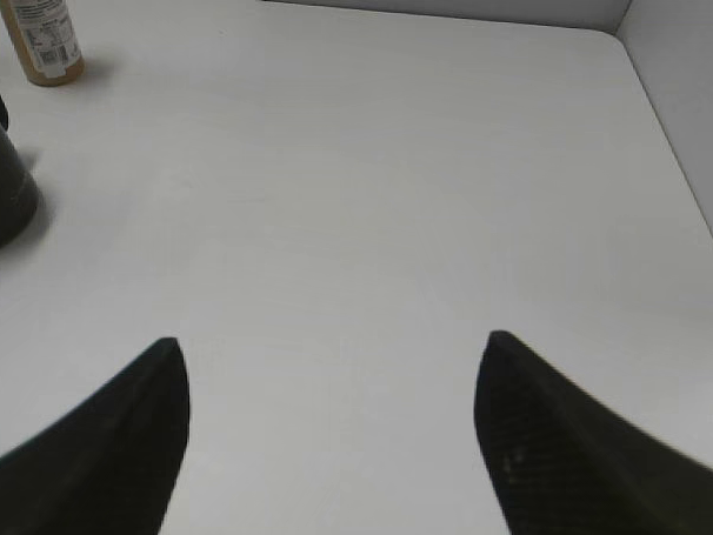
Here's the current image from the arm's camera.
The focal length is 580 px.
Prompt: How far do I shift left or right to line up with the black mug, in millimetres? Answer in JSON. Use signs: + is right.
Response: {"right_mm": -213}

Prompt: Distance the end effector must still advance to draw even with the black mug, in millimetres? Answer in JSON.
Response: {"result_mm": 267}

